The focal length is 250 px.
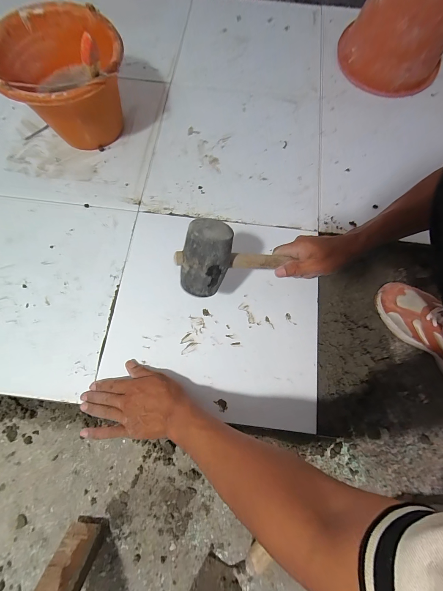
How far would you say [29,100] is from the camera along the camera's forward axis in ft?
1.468

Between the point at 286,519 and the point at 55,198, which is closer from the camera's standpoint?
the point at 286,519

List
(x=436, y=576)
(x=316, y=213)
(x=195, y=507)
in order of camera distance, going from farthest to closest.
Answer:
(x=316, y=213) > (x=195, y=507) > (x=436, y=576)

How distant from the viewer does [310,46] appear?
744mm

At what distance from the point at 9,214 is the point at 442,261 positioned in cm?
79.3

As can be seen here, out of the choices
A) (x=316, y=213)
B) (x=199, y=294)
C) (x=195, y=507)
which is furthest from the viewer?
(x=316, y=213)

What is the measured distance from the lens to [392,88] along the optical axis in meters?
0.665

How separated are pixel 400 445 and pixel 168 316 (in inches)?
20.24

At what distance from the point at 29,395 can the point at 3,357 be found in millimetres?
90

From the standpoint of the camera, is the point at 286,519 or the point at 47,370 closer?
the point at 286,519

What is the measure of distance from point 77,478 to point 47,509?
6.5cm

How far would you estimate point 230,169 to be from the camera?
1.949 feet

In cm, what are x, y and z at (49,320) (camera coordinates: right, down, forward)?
(-33.6, 4.9, 48.7)

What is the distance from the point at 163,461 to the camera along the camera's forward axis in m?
0.462

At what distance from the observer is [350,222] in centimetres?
55.8

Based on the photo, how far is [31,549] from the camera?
0.418 meters

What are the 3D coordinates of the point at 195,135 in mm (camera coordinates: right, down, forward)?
(-66, -405, 631)

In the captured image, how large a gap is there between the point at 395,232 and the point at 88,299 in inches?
22.32

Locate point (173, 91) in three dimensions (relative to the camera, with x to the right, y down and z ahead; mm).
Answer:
(-135, -569, 694)

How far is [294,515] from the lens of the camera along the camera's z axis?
0.211 m

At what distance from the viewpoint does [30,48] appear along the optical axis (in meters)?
0.551

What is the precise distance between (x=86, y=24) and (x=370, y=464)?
1.084 metres

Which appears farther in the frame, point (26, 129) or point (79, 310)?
point (26, 129)
